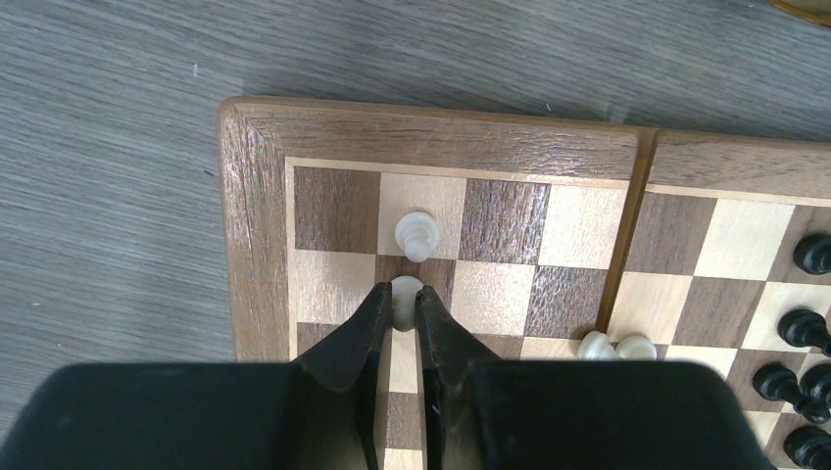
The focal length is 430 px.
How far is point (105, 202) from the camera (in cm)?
17.6
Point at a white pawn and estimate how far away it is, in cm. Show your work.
Position in the image: (416, 229)
Edges: (404, 215), (431, 253)
Size in pixels = √((431 − 404)² + (253 − 215)²) = 47 px
Actual size ≈ 1.6 cm
Distance = focal length × actual size ÷ size in pixels = 430 × 1.6 ÷ 47 = 14.6 cm
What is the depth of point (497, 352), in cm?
17.1
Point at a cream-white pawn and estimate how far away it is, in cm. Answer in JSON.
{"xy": [593, 345], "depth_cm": 16.2}
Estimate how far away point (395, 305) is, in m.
0.149
